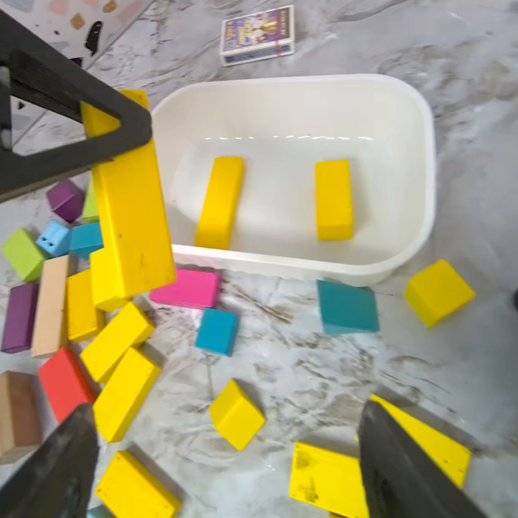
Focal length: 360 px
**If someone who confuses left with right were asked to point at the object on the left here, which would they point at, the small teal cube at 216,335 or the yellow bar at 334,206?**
the yellow bar

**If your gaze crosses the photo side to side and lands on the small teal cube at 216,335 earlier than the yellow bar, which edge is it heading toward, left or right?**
right

